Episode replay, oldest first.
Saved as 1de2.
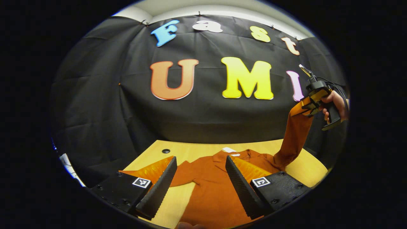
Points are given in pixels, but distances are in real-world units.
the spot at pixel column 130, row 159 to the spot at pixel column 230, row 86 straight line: 92.6 centimeters
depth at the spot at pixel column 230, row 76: 54.2 centimeters
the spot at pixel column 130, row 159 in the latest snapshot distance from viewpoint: 57.5 centimeters
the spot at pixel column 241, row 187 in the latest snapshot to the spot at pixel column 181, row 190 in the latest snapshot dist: 32.0 centimeters
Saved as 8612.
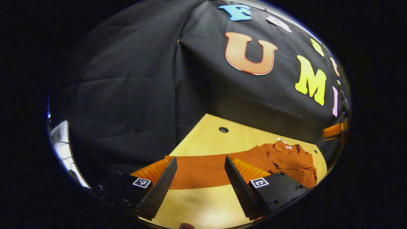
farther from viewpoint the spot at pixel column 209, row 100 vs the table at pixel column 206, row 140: the spot at pixel column 209, row 100
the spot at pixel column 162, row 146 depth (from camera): 60.4 centimeters
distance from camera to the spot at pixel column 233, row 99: 52.9 centimeters
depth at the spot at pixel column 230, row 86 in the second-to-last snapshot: 55.3 centimeters
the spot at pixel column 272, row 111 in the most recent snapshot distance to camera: 47.9 centimeters
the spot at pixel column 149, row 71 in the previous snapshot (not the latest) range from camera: 54.2 centimeters
